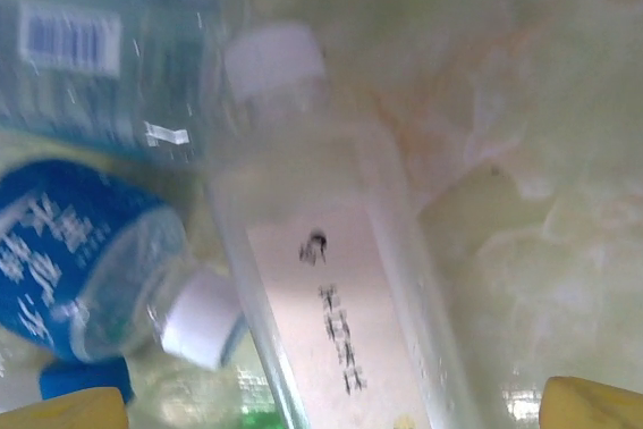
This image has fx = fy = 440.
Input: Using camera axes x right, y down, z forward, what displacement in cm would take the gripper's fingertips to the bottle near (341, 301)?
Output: (0.3, -1.8, 2.6)
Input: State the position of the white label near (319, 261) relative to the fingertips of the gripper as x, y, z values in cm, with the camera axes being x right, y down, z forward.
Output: (-0.3, -2.8, 2.5)
